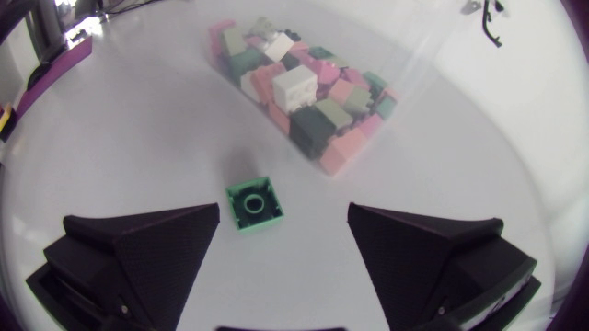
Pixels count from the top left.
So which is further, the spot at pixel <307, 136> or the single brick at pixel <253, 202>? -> spot at pixel <307, 136>
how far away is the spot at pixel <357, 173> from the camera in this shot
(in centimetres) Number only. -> 18.1
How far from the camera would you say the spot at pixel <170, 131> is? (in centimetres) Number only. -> 18.7
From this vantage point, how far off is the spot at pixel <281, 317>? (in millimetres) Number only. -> 110
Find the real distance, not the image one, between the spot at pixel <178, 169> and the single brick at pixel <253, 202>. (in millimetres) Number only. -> 79
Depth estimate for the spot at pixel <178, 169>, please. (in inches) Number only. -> 6.5
